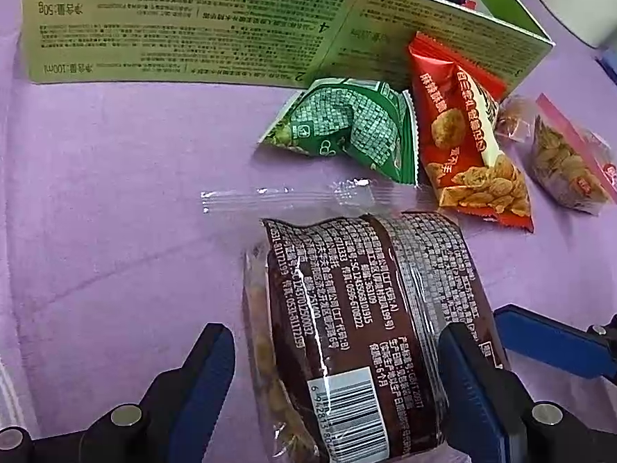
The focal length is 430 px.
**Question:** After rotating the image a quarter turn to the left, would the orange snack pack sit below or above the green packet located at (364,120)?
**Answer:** above

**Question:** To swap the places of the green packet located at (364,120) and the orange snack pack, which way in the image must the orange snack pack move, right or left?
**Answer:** left

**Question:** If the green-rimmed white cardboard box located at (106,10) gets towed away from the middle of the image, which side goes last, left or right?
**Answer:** right

